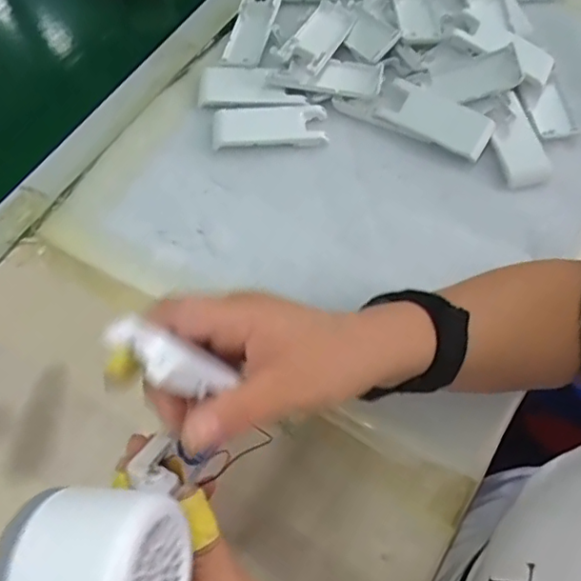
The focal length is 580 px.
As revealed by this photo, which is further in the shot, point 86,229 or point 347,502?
point 86,229

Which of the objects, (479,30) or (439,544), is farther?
(479,30)

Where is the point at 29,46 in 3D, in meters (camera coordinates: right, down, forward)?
(-0.350, -0.327, 0.772)

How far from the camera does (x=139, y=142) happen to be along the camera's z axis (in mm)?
516

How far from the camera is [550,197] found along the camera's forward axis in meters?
0.49

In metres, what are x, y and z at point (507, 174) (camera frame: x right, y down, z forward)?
(0.186, -0.100, 0.496)

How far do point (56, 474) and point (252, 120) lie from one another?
0.33m

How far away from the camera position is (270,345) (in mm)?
269

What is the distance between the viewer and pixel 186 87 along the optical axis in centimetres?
53.4

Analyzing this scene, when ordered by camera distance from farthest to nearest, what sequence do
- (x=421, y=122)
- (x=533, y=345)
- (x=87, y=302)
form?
(x=421, y=122) > (x=87, y=302) > (x=533, y=345)

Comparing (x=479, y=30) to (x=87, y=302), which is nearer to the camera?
(x=87, y=302)

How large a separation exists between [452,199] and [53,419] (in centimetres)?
36.0

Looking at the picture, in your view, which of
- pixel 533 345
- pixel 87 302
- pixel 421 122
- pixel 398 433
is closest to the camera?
pixel 533 345

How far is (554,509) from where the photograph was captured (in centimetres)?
27.9

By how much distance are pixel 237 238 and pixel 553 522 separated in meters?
0.31

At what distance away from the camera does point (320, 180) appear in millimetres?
502

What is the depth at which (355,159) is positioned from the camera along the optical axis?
0.51 m

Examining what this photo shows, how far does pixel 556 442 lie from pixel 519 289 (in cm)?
36.4

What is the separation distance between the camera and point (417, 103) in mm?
516

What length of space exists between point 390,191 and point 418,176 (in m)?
0.03

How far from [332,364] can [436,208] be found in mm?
256

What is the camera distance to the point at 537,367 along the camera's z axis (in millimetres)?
370

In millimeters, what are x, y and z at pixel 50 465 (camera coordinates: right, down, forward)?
(-167, 122, 401)
